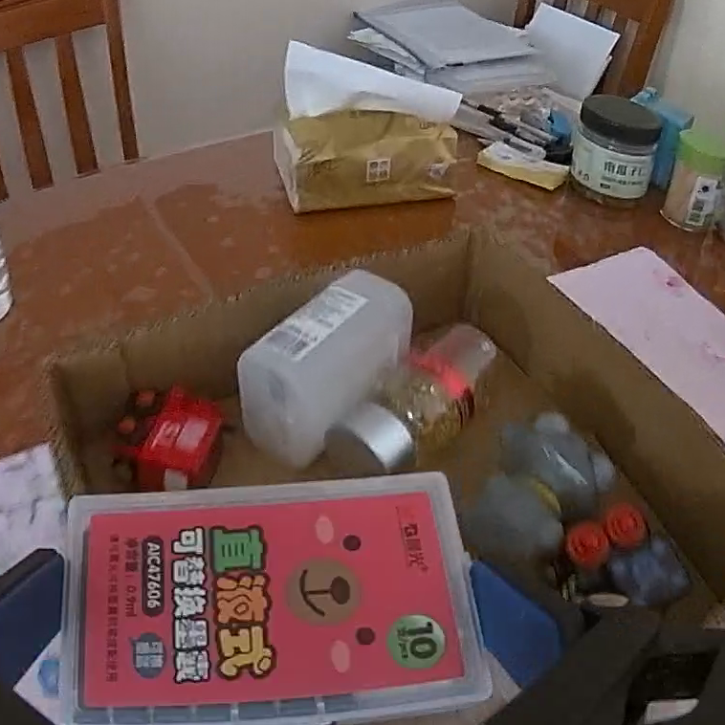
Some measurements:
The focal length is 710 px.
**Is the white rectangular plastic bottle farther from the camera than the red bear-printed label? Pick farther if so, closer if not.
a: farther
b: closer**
a

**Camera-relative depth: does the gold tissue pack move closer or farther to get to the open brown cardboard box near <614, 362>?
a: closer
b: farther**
a

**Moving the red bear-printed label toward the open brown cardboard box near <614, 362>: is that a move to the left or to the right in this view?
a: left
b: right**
b

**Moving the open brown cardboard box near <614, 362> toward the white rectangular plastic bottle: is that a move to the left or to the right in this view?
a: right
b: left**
b

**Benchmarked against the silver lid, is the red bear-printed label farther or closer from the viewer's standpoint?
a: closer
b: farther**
a

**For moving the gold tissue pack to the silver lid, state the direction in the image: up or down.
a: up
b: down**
b

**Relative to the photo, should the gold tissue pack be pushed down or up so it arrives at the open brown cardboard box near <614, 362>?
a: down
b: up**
a

